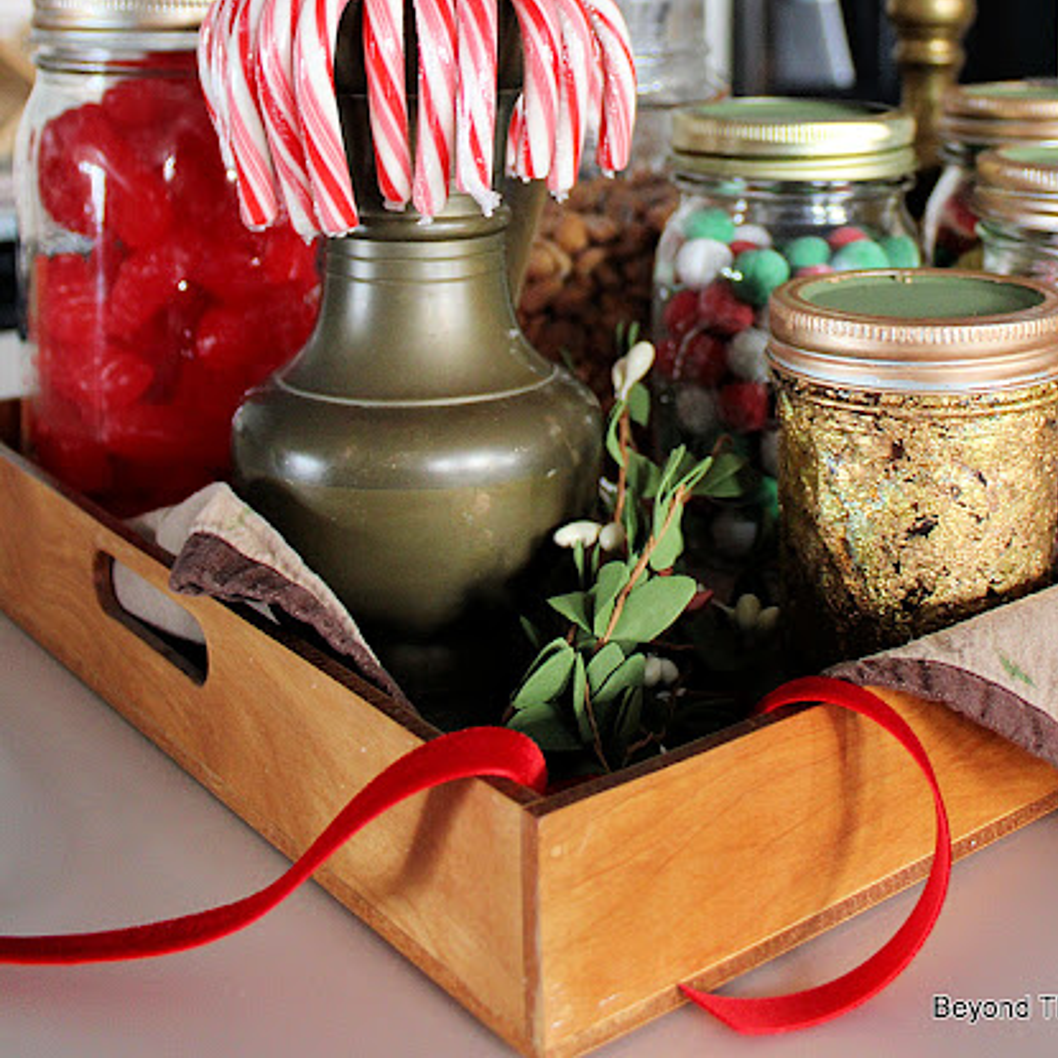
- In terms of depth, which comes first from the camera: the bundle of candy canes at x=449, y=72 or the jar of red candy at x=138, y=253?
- the bundle of candy canes
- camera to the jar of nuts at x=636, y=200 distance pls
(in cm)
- 90.9 cm
